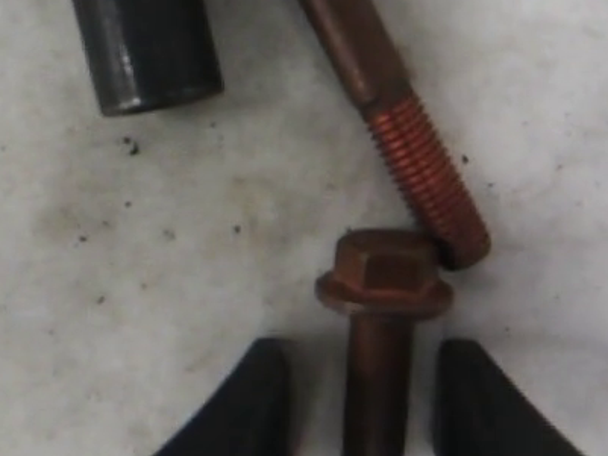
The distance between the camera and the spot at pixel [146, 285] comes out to 120 mm.
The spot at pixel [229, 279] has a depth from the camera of 120 mm.
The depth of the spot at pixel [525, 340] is 120 mm.
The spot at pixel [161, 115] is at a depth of 116 mm.
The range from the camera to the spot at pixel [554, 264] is 117 mm.
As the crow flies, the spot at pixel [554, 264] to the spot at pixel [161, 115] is 66 mm.
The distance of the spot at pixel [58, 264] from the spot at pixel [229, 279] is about 27 mm.
